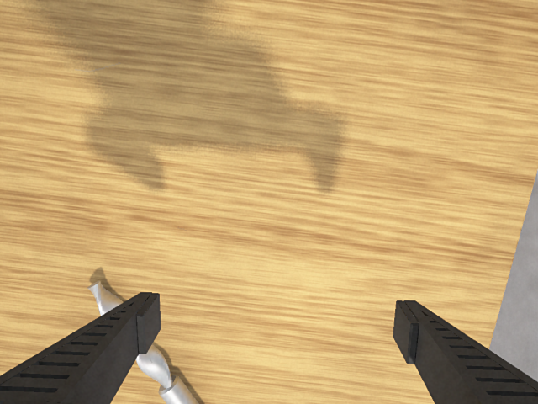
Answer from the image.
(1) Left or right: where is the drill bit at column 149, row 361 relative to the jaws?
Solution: left
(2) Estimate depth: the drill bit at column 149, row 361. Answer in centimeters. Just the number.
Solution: 19.3
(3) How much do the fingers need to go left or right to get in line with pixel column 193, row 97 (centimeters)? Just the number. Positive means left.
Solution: 3.9
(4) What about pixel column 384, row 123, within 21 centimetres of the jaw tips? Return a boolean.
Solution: true
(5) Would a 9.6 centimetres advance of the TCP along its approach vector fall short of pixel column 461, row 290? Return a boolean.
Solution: false
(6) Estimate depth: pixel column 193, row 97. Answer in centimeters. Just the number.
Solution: 17.4
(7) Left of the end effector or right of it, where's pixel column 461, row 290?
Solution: right
